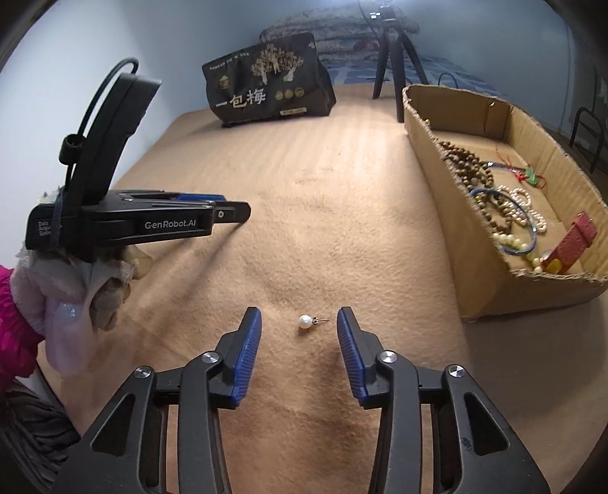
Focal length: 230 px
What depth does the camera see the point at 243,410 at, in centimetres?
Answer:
About 11.4 cm.
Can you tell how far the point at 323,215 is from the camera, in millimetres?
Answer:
About 190 mm.
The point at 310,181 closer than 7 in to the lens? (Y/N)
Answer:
N.
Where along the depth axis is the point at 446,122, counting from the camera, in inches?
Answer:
About 8.7 in.
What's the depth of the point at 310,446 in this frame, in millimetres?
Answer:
About 94 mm.
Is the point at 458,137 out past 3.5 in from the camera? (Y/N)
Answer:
Y.
